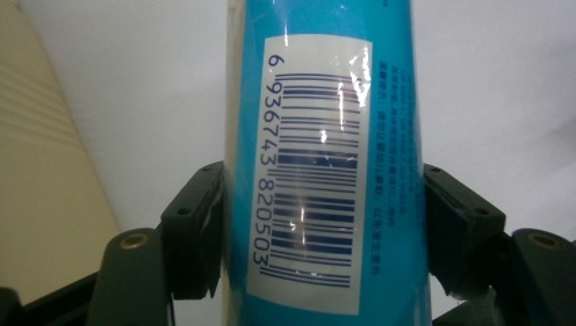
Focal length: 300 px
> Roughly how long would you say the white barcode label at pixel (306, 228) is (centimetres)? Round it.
6 cm
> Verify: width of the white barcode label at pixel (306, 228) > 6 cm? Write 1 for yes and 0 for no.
0
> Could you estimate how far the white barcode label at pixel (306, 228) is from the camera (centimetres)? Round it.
7 cm
